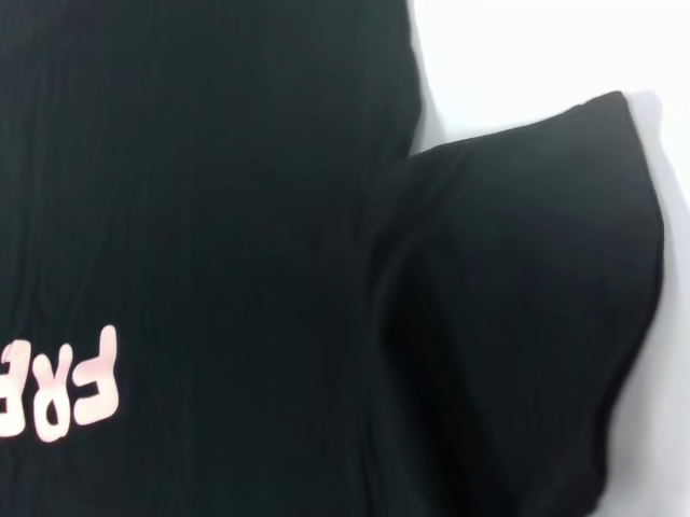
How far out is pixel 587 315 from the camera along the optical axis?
215mm

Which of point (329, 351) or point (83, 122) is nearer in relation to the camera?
point (329, 351)

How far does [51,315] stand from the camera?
379 millimetres

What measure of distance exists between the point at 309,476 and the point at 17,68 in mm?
384

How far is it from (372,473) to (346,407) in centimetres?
2.6

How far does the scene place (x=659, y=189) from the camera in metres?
0.212

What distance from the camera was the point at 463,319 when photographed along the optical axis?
0.238m

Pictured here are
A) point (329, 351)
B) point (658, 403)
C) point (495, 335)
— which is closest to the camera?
point (658, 403)

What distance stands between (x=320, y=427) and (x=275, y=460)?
2.6 centimetres

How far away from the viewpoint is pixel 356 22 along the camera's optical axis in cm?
30.1

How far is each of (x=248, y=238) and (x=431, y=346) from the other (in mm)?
110

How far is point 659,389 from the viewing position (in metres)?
0.199

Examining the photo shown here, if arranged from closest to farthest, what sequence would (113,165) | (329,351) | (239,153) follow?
(329,351)
(239,153)
(113,165)

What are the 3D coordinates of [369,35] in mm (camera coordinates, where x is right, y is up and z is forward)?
(8, 101, 295)

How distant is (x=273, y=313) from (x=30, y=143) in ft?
0.839

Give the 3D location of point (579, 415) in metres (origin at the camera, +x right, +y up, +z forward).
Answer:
(0.072, -0.049, 0.209)

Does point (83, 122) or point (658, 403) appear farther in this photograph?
point (83, 122)

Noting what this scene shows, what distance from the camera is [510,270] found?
23.3 cm

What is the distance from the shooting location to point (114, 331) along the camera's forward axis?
34.4cm

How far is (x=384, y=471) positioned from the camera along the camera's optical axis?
0.780 feet

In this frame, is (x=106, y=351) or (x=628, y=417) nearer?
(x=628, y=417)

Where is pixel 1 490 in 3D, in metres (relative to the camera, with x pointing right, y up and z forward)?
(-0.195, -0.129, 0.366)

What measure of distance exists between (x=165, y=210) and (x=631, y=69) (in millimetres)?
230
